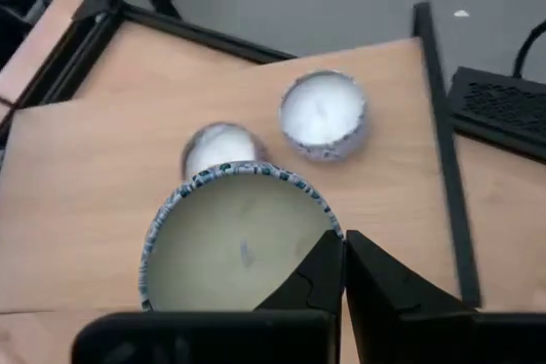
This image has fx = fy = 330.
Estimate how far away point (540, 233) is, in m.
0.33
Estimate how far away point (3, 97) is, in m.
0.58
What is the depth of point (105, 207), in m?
0.28
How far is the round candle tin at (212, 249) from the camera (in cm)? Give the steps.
True span: about 6.8 cm
Opposite edges: (143, 306), (302, 178)
Span in pixels = sqrt((302 - 143)^2 + (306 - 178)^2) = 204 px
Depth = focal length * true span / span in pixels = 330 * 6.8 / 204 = 11.0 cm
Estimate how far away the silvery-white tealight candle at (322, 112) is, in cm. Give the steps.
True span: about 6.3 cm
Opposite edges: (321, 71), (324, 160)
Span in pixels = sqrt((324 - 321)^2 + (160 - 71)^2) = 89 px
Depth = focal length * true span / span in pixels = 330 * 6.3 / 89 = 23.4 cm
